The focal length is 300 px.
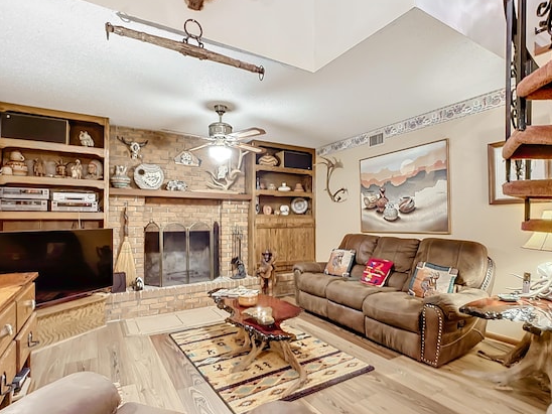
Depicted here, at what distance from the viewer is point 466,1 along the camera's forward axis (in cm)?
215

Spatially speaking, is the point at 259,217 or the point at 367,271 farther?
the point at 259,217

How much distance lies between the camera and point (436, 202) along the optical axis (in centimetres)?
357

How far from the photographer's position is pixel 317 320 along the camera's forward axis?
373cm

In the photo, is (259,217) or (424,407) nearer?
(424,407)

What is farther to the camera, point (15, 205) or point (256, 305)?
point (15, 205)

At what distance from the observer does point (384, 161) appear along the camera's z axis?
4.21 meters

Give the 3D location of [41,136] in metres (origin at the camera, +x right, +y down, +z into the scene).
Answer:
(-2.69, -0.81, 3.64)

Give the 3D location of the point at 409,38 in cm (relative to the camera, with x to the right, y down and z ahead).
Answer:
(95, -119, 214)

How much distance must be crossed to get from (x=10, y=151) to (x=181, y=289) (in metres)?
2.54

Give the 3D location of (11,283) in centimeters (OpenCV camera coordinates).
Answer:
(-162, 47, 192)

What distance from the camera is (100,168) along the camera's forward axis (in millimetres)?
4006

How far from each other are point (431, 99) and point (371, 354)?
271cm

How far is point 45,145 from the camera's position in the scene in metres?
3.61

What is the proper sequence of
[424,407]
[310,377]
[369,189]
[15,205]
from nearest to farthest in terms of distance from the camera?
[424,407]
[310,377]
[15,205]
[369,189]

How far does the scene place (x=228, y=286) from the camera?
14.6ft

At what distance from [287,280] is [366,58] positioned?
147 inches

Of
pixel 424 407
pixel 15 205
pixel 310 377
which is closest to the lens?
pixel 424 407

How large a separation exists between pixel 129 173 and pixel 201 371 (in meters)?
2.92

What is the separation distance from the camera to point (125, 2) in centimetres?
198

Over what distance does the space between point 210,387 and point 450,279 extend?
2.40m

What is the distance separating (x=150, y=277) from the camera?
4.32m

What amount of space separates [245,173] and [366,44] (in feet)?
10.4
